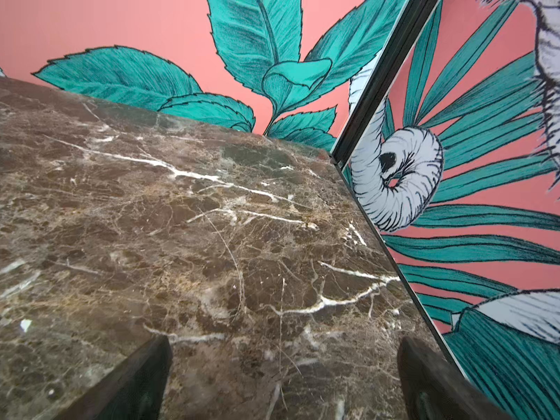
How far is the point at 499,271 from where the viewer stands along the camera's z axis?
269 mm

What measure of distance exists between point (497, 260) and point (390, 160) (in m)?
0.23

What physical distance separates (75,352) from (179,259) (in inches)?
3.60

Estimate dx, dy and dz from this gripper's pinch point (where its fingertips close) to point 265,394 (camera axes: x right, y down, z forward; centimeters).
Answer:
(-1.1, 7.5, 7.8)

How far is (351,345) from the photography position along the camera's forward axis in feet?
0.72

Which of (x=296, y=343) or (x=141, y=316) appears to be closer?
(x=141, y=316)

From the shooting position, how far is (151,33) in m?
0.37

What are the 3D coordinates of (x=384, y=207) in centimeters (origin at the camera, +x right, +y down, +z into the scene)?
(19.6, -0.4, 44.2)

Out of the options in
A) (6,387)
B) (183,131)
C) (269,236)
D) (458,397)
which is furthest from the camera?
(183,131)

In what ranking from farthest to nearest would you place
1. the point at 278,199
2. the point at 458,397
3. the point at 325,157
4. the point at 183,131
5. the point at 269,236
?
1. the point at 325,157
2. the point at 183,131
3. the point at 278,199
4. the point at 269,236
5. the point at 458,397

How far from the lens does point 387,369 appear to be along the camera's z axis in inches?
8.48

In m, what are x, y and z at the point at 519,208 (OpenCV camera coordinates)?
(0.268, -0.001, 0.259)

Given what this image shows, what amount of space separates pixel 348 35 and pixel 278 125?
0.19 metres

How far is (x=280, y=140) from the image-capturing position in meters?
0.47

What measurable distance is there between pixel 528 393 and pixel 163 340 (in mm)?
361

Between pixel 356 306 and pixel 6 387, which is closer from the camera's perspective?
pixel 6 387

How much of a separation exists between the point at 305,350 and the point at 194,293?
108 mm

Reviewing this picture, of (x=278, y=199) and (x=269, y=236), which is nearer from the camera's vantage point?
(x=269, y=236)

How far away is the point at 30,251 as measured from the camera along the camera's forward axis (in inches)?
7.39

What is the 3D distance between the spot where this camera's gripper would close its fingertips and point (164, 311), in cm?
13.6

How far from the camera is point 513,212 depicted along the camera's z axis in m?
0.26

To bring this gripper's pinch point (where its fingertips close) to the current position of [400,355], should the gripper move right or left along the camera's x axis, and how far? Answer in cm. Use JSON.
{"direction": "right", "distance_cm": 4.6}

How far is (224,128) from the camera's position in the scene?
423mm

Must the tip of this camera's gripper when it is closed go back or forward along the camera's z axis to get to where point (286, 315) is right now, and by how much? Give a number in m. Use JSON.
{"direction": "forward", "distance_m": 0.127}

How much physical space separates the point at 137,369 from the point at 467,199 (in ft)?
1.25

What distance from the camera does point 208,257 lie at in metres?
0.24

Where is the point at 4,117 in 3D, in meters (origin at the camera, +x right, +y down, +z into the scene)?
(-0.316, -0.100, 0.277)
